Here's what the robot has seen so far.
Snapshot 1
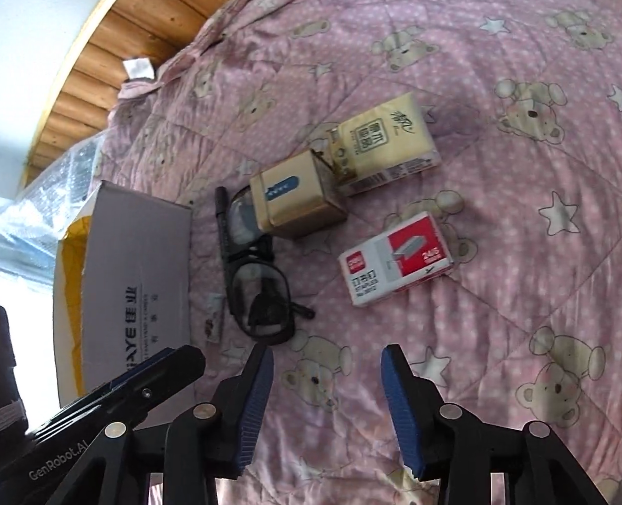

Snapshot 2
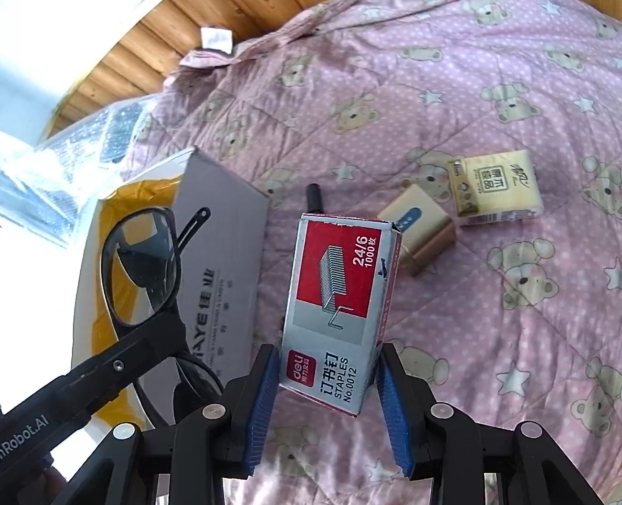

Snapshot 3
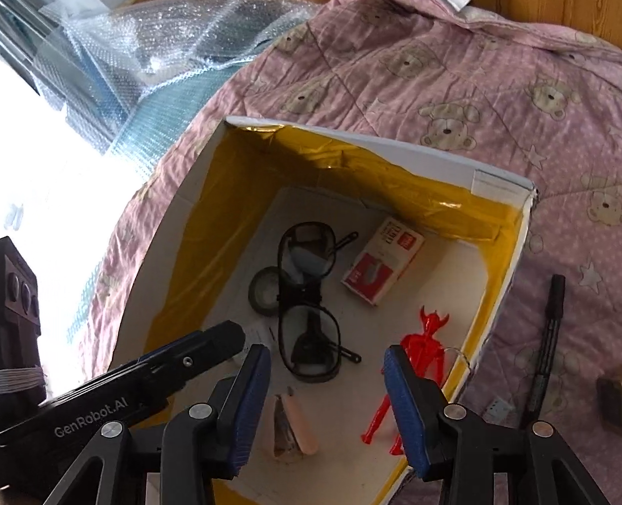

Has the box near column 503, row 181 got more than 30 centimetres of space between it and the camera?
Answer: No
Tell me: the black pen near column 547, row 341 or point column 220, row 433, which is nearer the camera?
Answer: Point column 220, row 433
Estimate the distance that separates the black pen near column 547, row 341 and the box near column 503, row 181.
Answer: 14.2 centimetres
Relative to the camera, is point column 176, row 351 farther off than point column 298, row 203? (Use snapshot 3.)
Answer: No
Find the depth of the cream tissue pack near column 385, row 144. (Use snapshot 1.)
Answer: 19.5 centimetres
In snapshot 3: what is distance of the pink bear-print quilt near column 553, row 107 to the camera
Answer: 21.5 centimetres
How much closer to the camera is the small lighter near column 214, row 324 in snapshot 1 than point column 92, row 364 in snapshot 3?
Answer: 11.7 centimetres
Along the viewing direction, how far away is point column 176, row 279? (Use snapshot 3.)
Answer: 24.1 centimetres
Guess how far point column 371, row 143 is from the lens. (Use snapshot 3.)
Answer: 16.3 centimetres
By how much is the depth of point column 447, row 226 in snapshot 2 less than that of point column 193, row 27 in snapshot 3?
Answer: 24.4 centimetres
